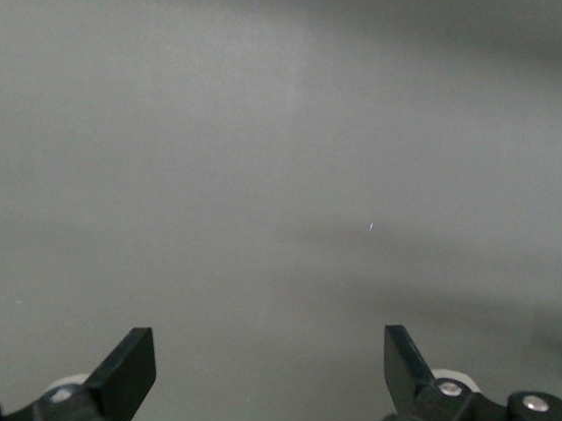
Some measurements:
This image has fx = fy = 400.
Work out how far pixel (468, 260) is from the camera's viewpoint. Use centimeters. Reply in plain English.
In this image, the depth of pixel (468, 260) is roughly 55.3 centimeters.
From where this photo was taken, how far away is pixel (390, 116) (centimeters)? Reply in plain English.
Pixel (390, 116) lies at roughly 52.2 centimeters from the camera.
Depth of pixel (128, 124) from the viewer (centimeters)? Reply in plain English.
Along the camera's viewing axis, pixel (128, 124) is 55.4 centimeters out.
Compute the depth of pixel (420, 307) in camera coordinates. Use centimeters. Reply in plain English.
In this image, the depth of pixel (420, 307) is roughly 57.3 centimeters.
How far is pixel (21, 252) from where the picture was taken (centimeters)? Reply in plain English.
Seen from the camera, pixel (21, 252) lies at a depth of 60.8 centimeters.
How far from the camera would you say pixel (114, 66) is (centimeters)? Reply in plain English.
The depth of pixel (114, 66) is 54.0 centimeters.
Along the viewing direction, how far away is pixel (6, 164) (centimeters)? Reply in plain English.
Pixel (6, 164) lies at roughly 58.1 centimeters from the camera.
